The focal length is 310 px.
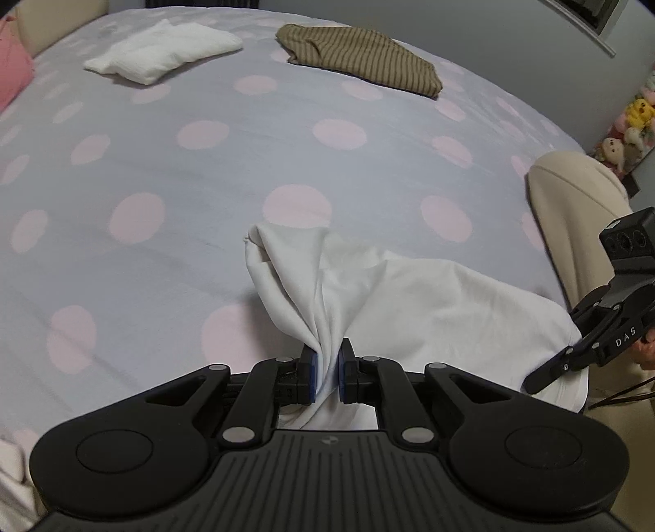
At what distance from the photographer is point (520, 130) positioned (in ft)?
1.567

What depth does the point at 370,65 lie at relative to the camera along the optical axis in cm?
40.8

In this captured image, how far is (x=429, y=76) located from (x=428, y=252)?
36.8cm

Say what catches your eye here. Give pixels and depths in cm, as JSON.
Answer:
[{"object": "folded white garment", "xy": [164, 51], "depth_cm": 33.7}]

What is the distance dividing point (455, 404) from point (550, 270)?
13.62 inches

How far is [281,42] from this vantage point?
42.9 centimetres

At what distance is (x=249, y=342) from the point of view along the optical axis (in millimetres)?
212

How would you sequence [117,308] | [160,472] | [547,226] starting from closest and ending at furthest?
1. [160,472]
2. [117,308]
3. [547,226]

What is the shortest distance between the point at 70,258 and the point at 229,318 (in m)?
0.175

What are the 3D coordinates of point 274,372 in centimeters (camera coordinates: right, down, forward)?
(-1.8, 3.2, 9.6)

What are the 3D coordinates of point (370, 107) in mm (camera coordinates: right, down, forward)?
(56, -228, 366)

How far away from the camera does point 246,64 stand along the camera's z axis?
1.237ft

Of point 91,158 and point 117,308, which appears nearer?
point 117,308

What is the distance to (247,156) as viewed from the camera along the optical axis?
29.0cm

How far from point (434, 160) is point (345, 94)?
15.7 centimetres

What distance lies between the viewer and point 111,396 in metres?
0.172

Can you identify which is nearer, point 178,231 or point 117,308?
point 117,308

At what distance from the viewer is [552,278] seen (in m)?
0.304
